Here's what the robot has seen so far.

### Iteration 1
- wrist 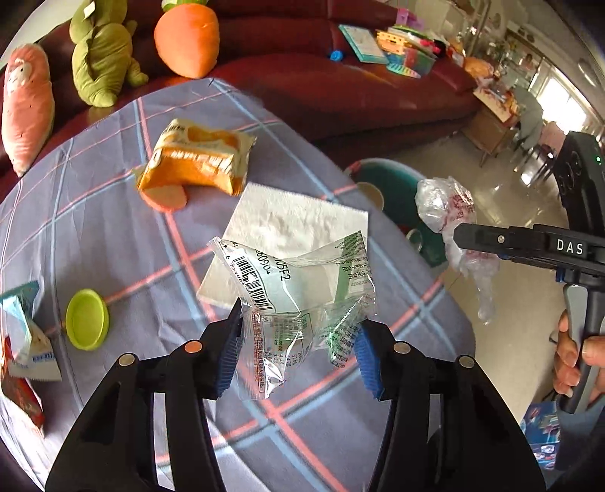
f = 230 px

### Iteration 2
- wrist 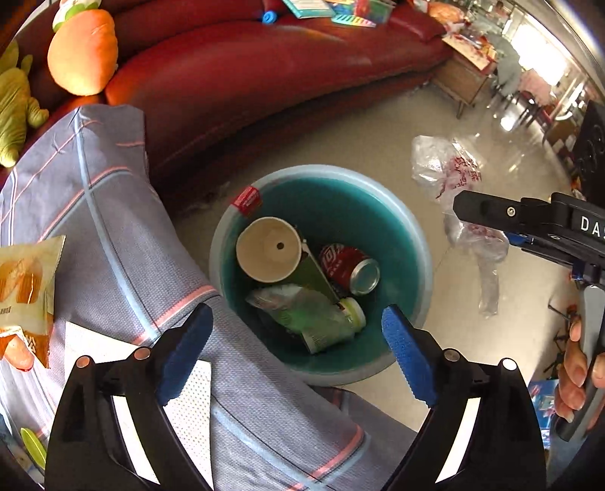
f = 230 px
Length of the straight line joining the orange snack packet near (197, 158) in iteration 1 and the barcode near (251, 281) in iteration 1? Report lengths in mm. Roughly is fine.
139 mm
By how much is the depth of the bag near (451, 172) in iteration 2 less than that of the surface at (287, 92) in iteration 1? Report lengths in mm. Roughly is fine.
410 mm
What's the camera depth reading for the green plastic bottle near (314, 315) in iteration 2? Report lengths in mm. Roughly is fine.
279 mm
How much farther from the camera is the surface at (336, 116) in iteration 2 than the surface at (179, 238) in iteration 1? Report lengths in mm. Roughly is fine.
498 mm
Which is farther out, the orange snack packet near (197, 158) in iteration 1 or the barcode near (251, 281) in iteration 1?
The orange snack packet
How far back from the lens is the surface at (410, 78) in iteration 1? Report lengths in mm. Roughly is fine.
826 mm
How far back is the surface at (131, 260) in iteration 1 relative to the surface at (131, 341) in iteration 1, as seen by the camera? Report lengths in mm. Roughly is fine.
36 mm
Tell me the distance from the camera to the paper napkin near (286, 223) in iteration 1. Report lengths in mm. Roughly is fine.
223 mm
